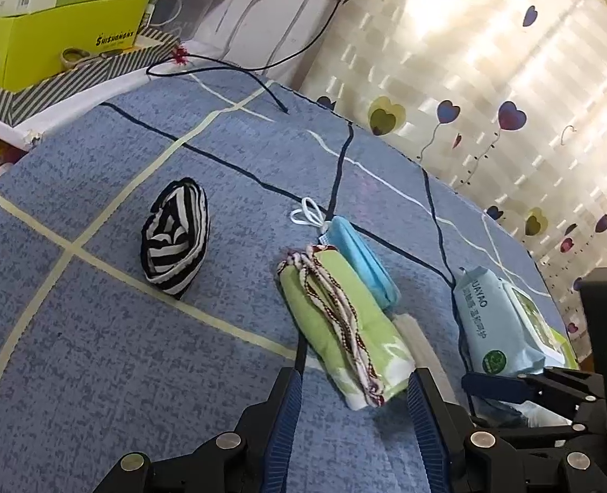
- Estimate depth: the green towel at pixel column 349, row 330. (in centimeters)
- ~18.8cm
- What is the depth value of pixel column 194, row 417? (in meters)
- ~0.146m
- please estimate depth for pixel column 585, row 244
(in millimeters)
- ~714mm
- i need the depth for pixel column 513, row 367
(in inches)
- ~9.0in
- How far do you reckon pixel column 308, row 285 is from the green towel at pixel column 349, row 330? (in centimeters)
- ~4.0cm
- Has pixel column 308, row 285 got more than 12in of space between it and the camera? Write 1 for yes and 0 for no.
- 0
